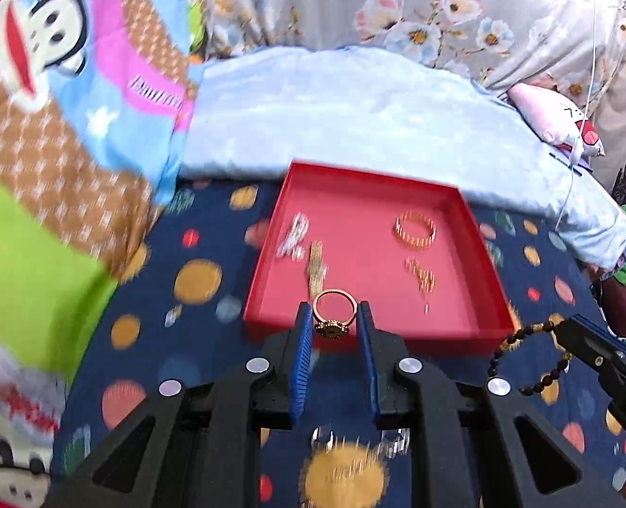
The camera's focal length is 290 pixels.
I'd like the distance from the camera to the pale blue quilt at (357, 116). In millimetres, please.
Somewhere near 538mm.

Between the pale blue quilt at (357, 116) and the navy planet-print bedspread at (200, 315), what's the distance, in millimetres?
Roughly 477mm in a straight line.

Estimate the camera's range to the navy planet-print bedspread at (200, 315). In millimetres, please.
It's about 262mm away.

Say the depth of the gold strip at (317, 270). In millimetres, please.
Roughly 308mm.

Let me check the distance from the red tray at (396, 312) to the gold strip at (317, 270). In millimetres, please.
Around 94mm, point to point.

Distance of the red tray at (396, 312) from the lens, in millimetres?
285mm or so.

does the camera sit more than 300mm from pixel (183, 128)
Yep.

